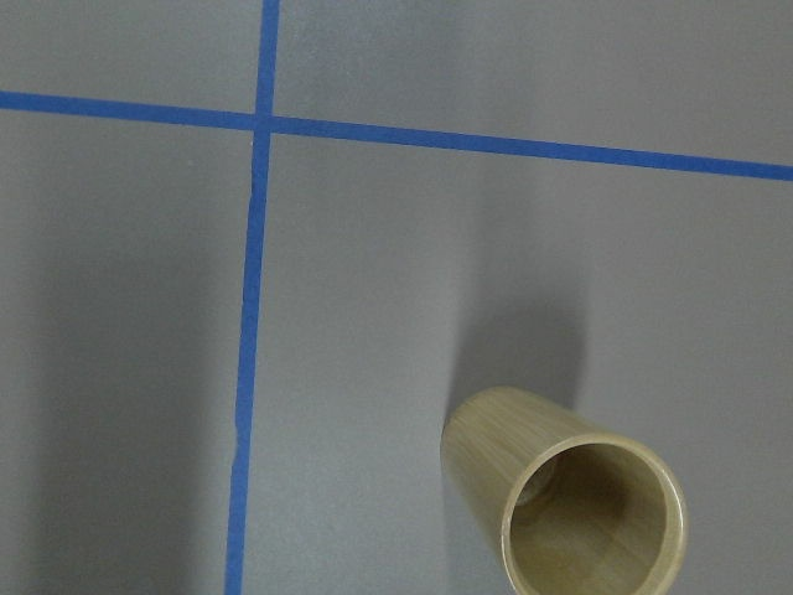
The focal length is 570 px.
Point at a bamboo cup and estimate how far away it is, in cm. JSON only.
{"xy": [573, 510], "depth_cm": 32.9}
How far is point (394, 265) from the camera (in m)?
0.35
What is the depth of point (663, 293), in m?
0.37
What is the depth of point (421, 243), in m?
0.36
